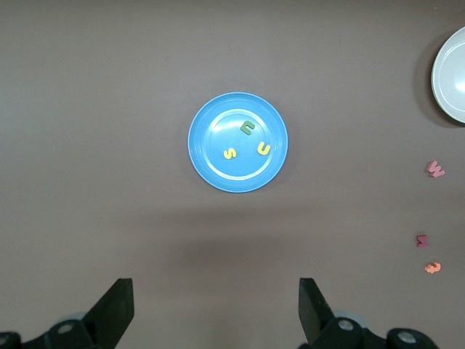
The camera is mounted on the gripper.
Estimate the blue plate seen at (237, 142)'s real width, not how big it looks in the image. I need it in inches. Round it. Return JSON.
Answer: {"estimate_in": 8}
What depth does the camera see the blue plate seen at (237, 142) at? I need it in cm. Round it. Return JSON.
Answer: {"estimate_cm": 57}
